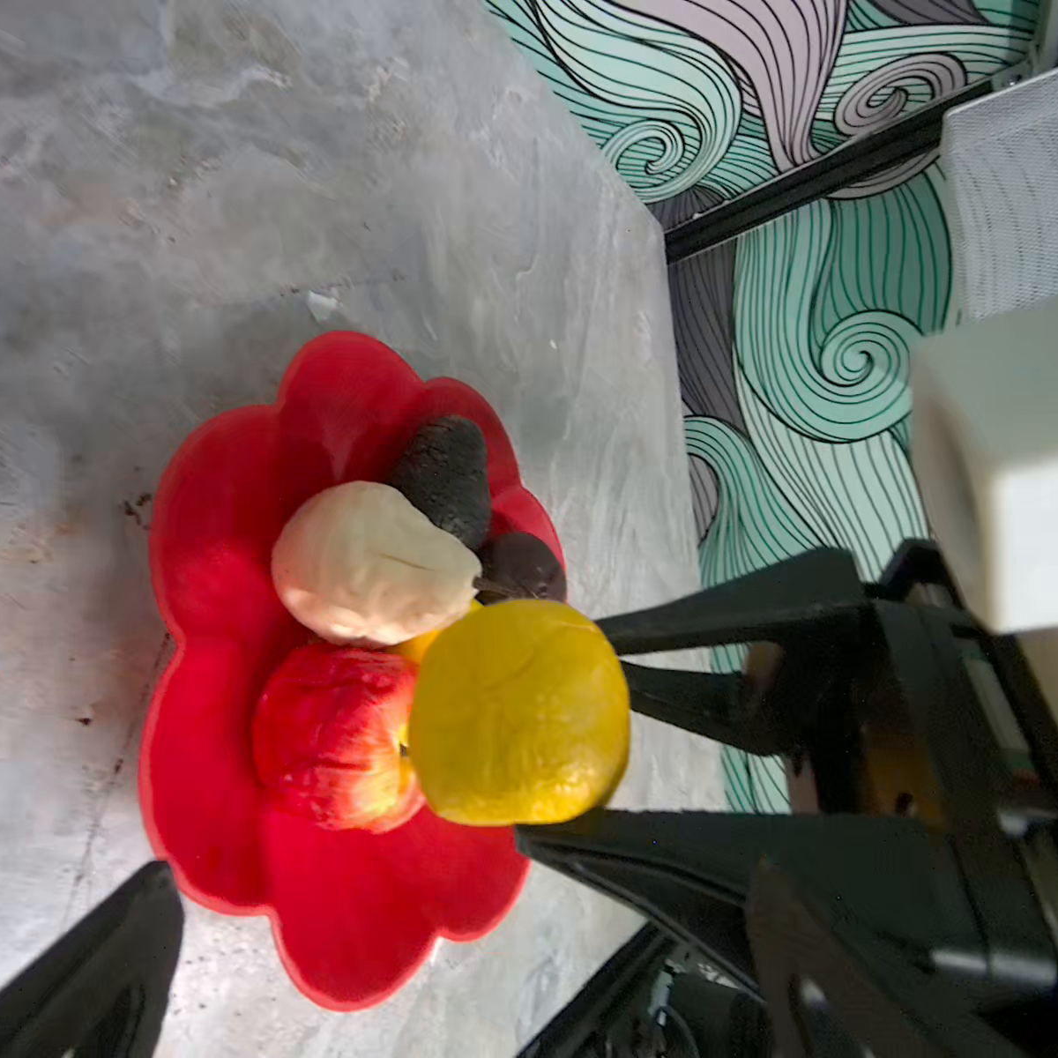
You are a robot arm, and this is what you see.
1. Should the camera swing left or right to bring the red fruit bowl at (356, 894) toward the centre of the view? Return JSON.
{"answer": "left"}
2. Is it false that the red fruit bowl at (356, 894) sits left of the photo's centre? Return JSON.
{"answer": "no"}
